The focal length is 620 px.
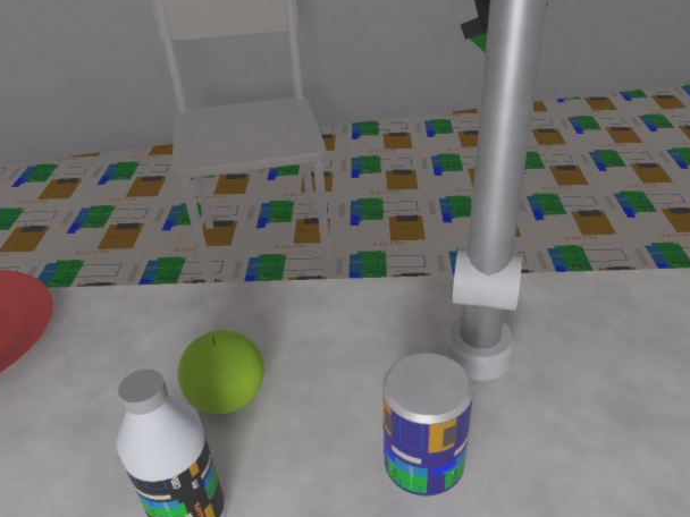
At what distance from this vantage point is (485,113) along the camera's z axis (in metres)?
0.50

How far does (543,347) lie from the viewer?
0.67 metres

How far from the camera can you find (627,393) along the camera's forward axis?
616 mm

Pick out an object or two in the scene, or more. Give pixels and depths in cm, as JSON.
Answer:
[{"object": "bottle", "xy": [169, 463], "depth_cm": 45.0}, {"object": "can", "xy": [426, 423], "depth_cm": 47.7}]

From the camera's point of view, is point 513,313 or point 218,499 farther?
point 513,313

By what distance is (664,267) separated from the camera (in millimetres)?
2045

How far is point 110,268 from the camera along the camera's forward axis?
2201mm

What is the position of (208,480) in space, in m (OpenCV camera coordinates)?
(-0.105, 0.173, 0.493)

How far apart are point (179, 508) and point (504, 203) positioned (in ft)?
1.18

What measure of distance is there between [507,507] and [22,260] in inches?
84.79

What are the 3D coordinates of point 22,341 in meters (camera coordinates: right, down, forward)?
(-0.353, 0.092, 0.713)

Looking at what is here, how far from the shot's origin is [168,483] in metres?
0.46

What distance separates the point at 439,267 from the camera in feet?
6.92

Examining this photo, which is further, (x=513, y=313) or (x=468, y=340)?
(x=513, y=313)

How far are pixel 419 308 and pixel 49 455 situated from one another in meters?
0.41

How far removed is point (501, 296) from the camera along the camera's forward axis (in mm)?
575

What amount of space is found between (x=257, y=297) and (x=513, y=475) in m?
0.37
